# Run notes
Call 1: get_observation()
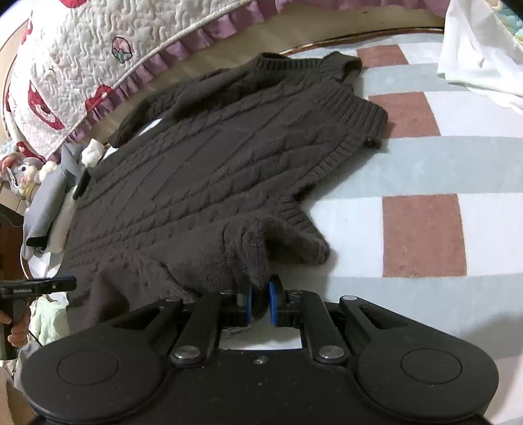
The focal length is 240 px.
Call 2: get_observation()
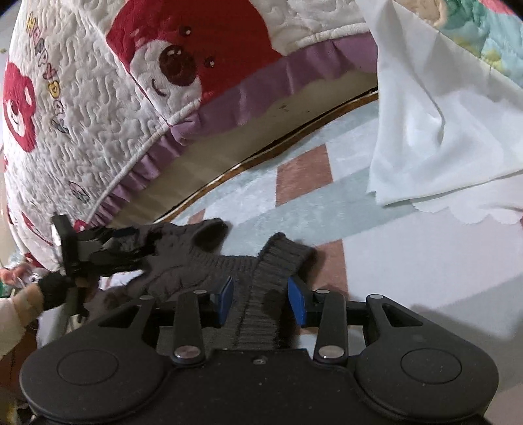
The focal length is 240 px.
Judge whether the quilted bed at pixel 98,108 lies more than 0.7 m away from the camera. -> no
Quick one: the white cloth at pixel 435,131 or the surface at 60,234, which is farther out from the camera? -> The more distant is the surface at 60,234.
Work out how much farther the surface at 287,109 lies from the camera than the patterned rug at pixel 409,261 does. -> That's about 0.154 m.
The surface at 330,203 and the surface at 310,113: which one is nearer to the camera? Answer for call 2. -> Should be the surface at 330,203.
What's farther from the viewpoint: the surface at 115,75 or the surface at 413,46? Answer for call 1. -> My answer is the surface at 115,75.
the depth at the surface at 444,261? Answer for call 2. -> Roughly 0.119 m from the viewpoint.
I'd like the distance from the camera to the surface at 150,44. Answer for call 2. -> Around 0.188 m.
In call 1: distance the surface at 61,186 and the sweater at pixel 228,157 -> About 0.628 m.
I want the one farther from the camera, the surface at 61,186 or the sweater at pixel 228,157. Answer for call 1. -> It's the surface at 61,186.
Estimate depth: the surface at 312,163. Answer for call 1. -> That's 0.220 m.
